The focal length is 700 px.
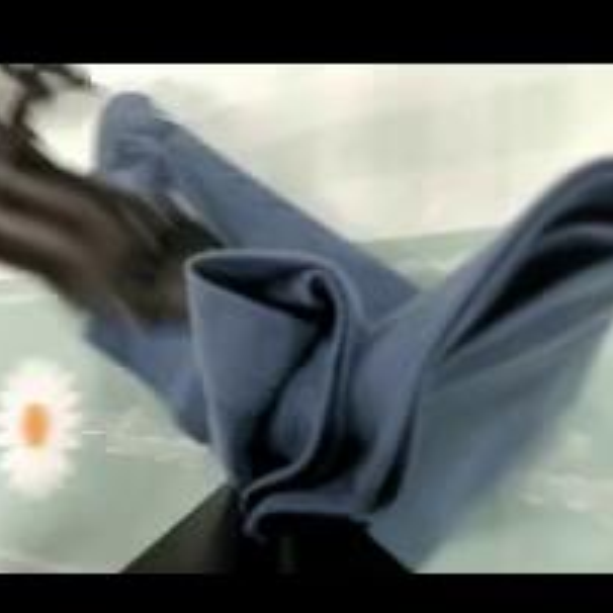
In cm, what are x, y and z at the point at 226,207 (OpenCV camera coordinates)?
(-5.5, -6.8, 48.1)

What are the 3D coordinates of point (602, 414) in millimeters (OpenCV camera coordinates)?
(149, 55, 360)

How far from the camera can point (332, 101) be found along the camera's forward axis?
483 millimetres

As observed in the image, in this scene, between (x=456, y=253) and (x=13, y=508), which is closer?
(x=456, y=253)

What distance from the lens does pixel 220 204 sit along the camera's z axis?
0.484 m

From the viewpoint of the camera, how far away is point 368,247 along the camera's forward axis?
0.451 m

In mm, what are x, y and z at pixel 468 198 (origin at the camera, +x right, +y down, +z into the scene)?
(94, -62, 420)

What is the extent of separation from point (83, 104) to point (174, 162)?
0.176 m

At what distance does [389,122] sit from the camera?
0.457 m

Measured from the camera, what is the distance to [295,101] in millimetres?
500

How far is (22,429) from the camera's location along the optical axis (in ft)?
2.017

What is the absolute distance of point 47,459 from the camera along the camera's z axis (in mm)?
589

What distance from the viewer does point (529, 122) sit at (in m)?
0.409

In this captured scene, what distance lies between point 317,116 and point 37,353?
1.089 feet

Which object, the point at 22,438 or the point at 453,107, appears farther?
the point at 22,438

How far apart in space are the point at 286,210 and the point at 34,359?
30.0 cm

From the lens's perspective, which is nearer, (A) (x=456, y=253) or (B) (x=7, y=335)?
(A) (x=456, y=253)

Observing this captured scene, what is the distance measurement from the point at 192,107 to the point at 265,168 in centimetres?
9.8

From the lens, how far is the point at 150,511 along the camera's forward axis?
51.2 centimetres

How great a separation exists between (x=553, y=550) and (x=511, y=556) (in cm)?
2.2

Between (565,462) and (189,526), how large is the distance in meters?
0.273
